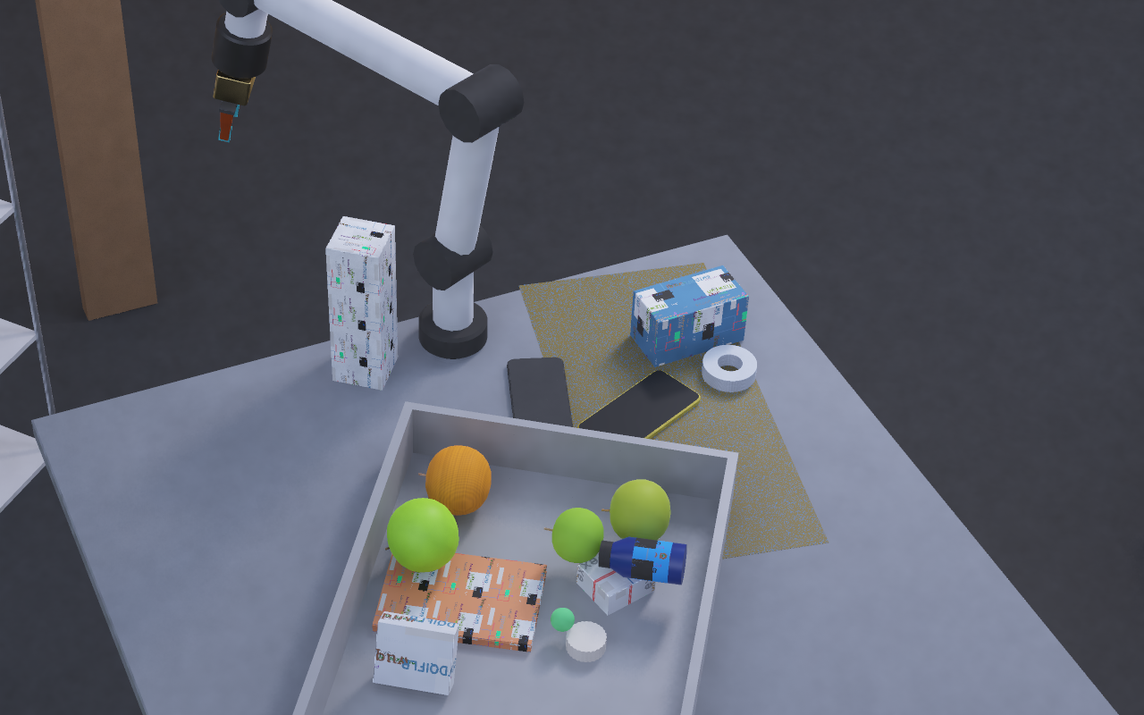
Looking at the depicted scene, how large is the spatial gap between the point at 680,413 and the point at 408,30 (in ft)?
7.666

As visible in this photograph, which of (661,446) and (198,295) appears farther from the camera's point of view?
(198,295)

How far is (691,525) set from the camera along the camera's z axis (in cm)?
245.6

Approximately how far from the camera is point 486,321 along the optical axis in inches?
105.20

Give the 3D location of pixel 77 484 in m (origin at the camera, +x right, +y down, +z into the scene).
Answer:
(-0.584, 0.150, 2.473)

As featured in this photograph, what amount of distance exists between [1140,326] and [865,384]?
1.922 ft

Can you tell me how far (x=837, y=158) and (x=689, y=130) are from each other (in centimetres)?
32.2

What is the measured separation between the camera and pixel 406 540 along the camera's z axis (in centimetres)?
231.8

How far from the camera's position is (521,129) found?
4462 millimetres

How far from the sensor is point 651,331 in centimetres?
264.1

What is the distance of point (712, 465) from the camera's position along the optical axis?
8.046ft

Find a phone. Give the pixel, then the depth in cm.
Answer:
[644,407], 259.7 cm

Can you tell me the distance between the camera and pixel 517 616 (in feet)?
7.634

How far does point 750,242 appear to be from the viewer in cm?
420.1

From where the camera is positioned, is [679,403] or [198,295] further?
[198,295]

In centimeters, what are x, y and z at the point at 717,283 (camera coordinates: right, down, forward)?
(18.6, -9.4, 267.7)

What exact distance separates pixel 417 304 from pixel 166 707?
1.855m

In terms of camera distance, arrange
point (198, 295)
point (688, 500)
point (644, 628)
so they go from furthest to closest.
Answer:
1. point (198, 295)
2. point (688, 500)
3. point (644, 628)
